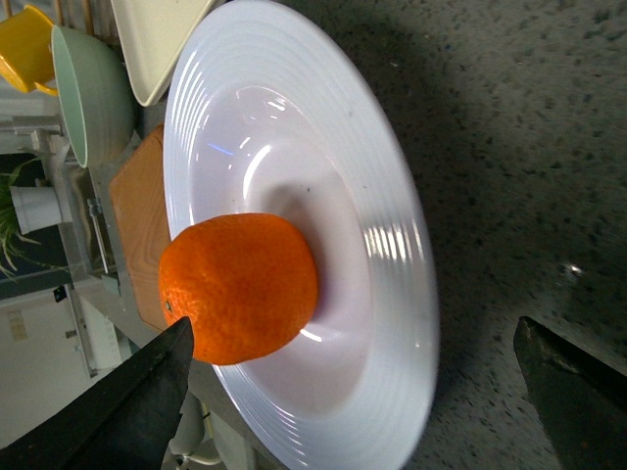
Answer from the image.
In the image from the wrist camera, what shift lines the gripper up on the plate @ (277, 127)?
Answer:
Left 2.5 centimetres / up 2.5 centimetres
Forward distance along the gripper's axis, fingertips to the plate @ (277, 127)?
Answer:
10.3 centimetres
how far is the orange off the gripper centerline, left or right?
Answer:
Left 3.9 centimetres
Range to the orange?
Answer:
15.8 centimetres
